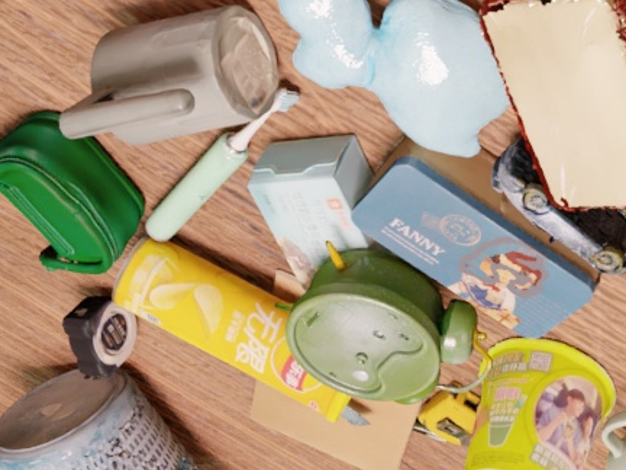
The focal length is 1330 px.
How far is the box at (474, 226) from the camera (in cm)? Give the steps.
Opposite edges: (383, 162), (588, 302)
Actual span across the line of sight ≈ 17.5 cm
Apparent span = √((588 - 383)² + (302 - 162)²) = 248 px
Distance = focal length · actual span / apparent span = 1330 · 17.5 / 248 = 93.9 cm
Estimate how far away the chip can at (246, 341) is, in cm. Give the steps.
Opposite edges: (118, 275), (350, 400)
Actual span across the line of sight ≈ 21.8 cm
Apparent span = √((350 - 118)² + (400 - 275)²) = 264 px
Distance = focal length · actual span / apparent span = 1330 · 21.8 / 264 = 109.8 cm
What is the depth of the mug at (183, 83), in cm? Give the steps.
Opposite edges: (60, 115), (279, 70)
Actual span across the line of sight ≈ 15.1 cm
Apparent span = √((279 - 60)² + (115 - 70)²) = 224 px
Distance = focal length · actual span / apparent span = 1330 · 15.1 / 224 = 89.7 cm
